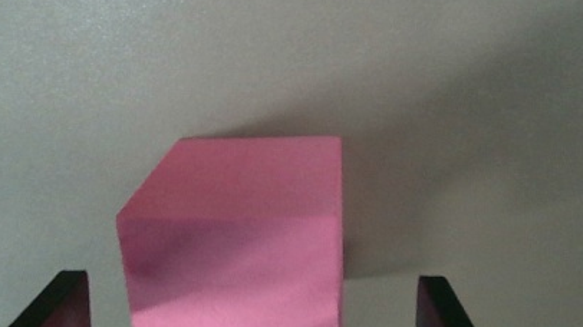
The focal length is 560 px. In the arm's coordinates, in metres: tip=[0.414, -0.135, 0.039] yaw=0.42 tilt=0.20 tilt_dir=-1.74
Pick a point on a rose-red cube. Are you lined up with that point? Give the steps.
Rose-red cube: at (237, 296)
Going straight down, the gripper lands at: (253, 303)
Offset right in the picture ≈ -0.002 m
Offset up in the picture ≈ 0.010 m
Picture right, in the arm's axes = (cos(yaw), sin(yaw)) = (cos(0.42), sin(0.42)) = (0.913, 0.408)
Picture up, in the arm's axes = (-sin(yaw), cos(yaw)) = (-0.408, 0.913)
Move = offset right × picture right + offset up × picture up = -0.002 × (0.913, 0.408) + 0.010 × (-0.408, 0.913) = (-0.006, 0.008) m
New position = tip + move = (0.414, -0.135) + (-0.006, 0.008) = (0.408, -0.127) m
Distance to move = √((-0.006)² + 0.008²) = 0.010 m
Lined up (within 0.02 m)? 0.010 < 0.02, so yes
